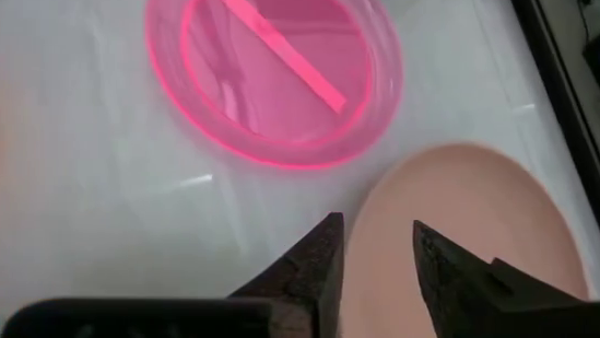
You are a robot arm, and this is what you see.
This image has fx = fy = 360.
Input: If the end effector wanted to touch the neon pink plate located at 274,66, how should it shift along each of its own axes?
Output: left: 49 mm, then up: 37 mm, then forward: 121 mm
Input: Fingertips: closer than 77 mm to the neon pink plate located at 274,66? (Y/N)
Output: N
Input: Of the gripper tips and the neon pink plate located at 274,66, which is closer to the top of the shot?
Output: the neon pink plate located at 274,66
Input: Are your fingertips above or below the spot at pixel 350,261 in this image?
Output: above
